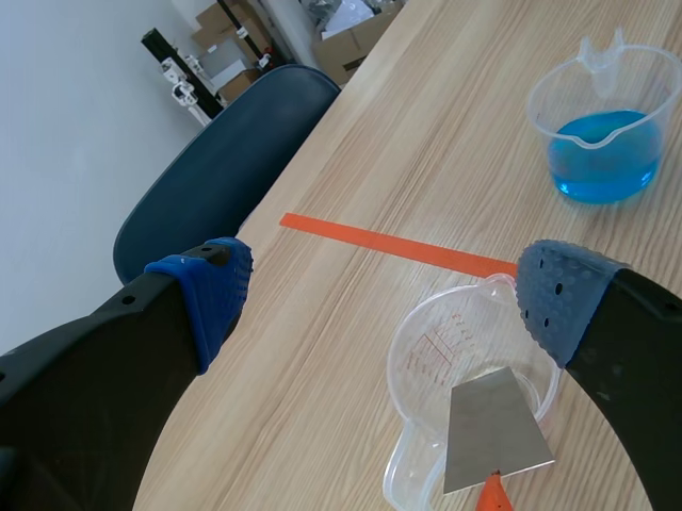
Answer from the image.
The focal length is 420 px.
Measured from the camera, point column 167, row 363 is 9.1 centimeters away.
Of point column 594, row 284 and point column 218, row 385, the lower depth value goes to point column 594, row 284.
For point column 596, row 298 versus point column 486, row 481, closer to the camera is point column 596, row 298.
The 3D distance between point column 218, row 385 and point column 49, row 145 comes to 106.3 centimeters.
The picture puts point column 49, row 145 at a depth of 111.9 centimeters.
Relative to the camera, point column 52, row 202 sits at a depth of 106.3 centimeters.
